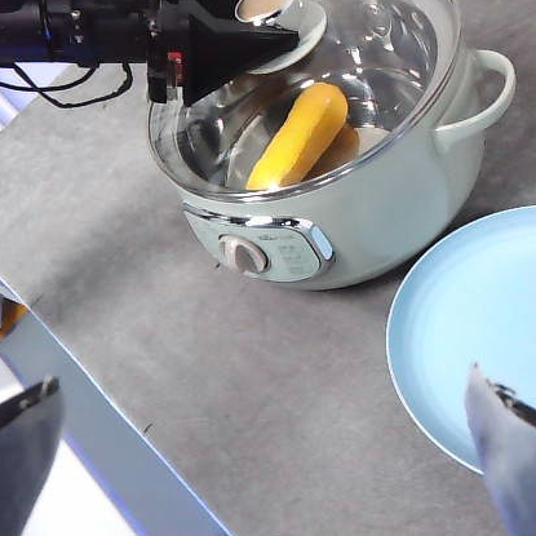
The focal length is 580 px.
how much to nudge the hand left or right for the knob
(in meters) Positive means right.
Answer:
-0.020
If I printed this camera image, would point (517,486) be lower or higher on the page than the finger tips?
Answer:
lower
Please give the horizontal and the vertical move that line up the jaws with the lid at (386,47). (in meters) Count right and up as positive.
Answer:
[+0.091, +0.078]
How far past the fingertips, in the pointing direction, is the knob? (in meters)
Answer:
0.271
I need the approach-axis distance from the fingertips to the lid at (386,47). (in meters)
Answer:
0.372
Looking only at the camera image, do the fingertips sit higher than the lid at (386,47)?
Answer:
no
